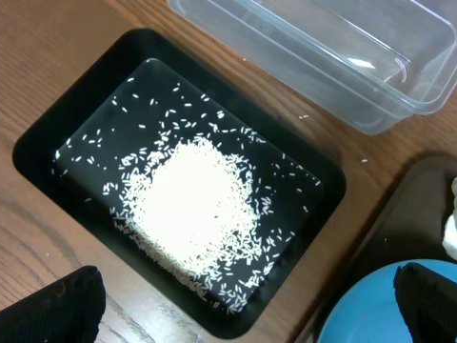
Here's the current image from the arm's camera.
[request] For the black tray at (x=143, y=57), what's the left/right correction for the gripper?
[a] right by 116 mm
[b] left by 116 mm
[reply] b
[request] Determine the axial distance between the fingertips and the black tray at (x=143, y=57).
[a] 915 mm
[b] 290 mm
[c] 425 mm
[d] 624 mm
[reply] b
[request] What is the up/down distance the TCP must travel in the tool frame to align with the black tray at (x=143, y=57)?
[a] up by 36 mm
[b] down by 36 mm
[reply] a
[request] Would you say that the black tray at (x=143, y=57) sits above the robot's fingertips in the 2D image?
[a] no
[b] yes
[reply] b
